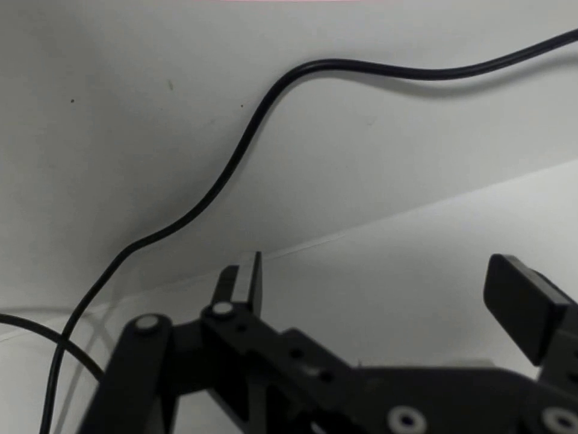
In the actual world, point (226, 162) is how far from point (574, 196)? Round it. Around 11 inches
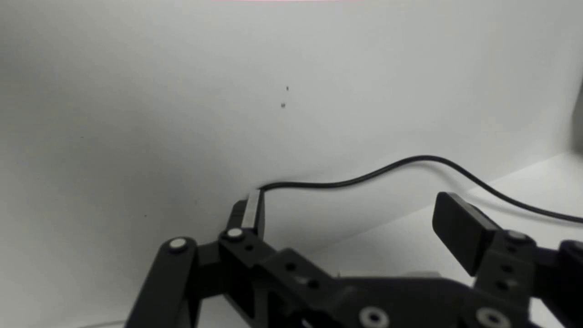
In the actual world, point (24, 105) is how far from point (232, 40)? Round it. Around 7 inches
